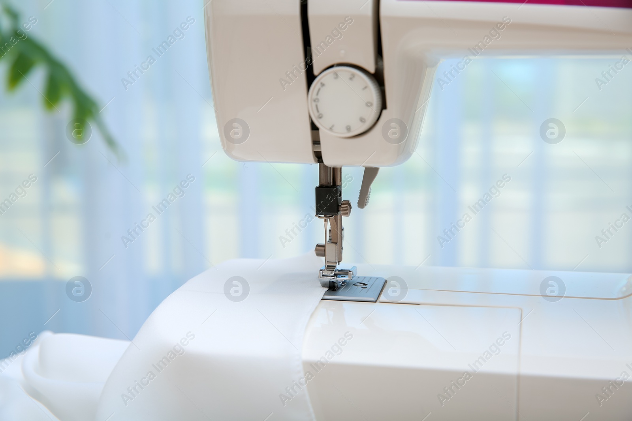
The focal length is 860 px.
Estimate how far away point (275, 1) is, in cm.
35.2
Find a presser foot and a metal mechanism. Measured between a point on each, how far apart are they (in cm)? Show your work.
Presser foot: pixel (335, 276), depth ~ 39.1 cm
Metal mechanism: pixel (331, 226), depth ~ 39.6 cm
Difference in the image plane ~ 2.3 cm
Depth difference = 39.6 - 39.1 = 0.5 cm
Straight-line distance = sqrt(difference in the image plane**2 + depth difference**2) = sqrt(2.3**2 + 0.5**2) = 2.4 cm
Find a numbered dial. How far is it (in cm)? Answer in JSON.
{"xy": [344, 101], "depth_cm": 35.6}
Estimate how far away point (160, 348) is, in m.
0.34
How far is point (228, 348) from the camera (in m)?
0.34
